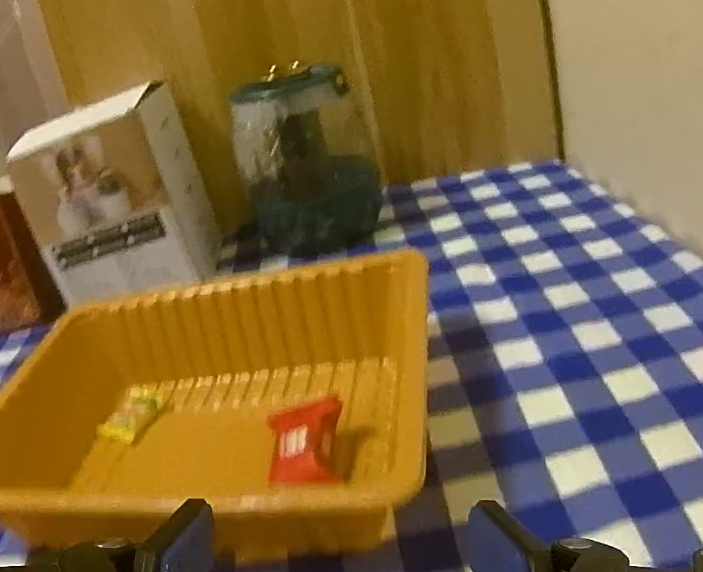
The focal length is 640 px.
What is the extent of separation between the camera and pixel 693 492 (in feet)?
0.892

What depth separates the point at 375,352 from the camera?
1.404 ft

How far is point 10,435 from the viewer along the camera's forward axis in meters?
0.358

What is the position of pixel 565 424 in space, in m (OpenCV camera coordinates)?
(0.118, 0.074, 0.337)

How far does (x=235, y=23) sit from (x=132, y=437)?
0.417 m

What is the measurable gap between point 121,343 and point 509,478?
0.975 feet

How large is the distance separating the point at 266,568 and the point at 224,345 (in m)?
0.187

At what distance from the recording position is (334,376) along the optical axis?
42.5cm

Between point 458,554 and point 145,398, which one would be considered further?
point 145,398

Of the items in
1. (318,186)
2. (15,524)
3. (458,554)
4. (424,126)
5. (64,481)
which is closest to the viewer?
(458,554)

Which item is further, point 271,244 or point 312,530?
point 271,244

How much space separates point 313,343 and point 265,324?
0.115 ft

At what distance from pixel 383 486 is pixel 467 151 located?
0.523 m

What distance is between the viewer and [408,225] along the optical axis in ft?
2.033

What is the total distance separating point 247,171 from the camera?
566 mm

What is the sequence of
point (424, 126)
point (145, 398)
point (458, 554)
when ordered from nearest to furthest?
1. point (458, 554)
2. point (145, 398)
3. point (424, 126)

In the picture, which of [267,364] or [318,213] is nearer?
[267,364]

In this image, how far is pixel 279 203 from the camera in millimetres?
570

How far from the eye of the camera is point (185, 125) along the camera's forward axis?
641 mm

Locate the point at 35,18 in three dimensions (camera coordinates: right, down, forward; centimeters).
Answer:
(-74.2, -65.6, 131.9)

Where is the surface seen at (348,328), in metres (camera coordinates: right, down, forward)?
(-0.002, 0.028, 0.427)

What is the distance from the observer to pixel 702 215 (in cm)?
45.0

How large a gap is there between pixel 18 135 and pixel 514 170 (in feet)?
4.152
